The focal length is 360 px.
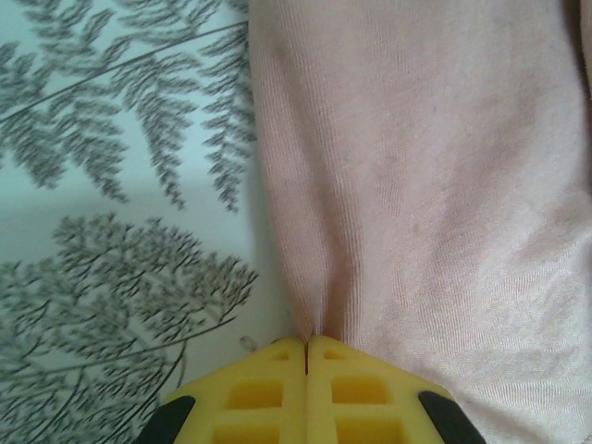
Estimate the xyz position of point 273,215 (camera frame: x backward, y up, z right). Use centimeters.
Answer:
(-9.0, 0.2, -0.6)

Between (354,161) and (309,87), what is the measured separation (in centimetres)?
2.1

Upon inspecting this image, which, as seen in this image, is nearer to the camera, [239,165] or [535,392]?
[239,165]

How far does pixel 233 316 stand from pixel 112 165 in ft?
0.151

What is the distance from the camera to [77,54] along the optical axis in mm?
78

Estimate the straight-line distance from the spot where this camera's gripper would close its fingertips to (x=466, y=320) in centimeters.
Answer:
4.8

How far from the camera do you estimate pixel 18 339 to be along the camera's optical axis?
0.259 ft

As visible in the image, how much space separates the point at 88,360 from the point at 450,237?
9.8cm

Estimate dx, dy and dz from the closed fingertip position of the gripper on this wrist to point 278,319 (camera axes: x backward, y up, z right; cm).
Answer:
(0.0, 0.9, -0.7)

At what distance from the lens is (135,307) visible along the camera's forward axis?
0.278 ft

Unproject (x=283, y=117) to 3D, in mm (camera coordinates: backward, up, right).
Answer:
(-88, 26, -4)

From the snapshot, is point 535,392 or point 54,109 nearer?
point 54,109

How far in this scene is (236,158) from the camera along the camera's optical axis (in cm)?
8.8

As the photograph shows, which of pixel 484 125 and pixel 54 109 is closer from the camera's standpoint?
pixel 54 109

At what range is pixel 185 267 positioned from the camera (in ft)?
0.285

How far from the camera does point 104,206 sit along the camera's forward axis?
0.082 m

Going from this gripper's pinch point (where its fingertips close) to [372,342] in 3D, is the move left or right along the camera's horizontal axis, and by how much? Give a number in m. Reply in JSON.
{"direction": "right", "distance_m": 0.018}

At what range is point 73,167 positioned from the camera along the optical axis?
80 mm

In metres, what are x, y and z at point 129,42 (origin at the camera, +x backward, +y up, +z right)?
(-0.081, 0.041, -0.038)

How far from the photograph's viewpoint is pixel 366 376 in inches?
2.76

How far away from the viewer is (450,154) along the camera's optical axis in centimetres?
10.2

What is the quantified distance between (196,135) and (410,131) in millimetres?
56

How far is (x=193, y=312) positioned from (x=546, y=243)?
0.343 feet

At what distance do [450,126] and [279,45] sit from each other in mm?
52

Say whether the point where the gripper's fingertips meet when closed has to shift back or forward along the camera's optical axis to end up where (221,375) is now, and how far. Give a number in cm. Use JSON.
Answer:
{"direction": "back", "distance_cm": 2.3}
